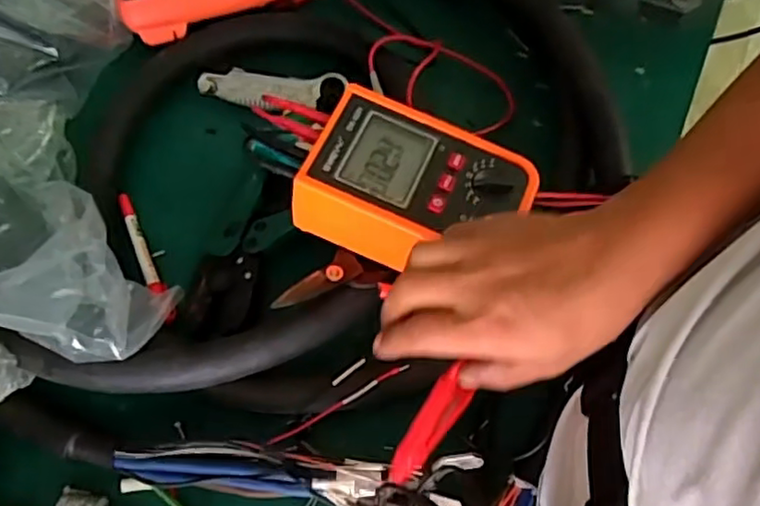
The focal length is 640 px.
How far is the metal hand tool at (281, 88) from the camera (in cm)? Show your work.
Edges: (196, 86), (343, 91)
Physical size parallel to the image plane ≈ 13.9 cm
Apparent size = √((343 - 196)² + (91 - 86)²) = 147 px
Depth = focal length × physical size / apparent size = 640 × 13.9 / 147 = 60.5 cm
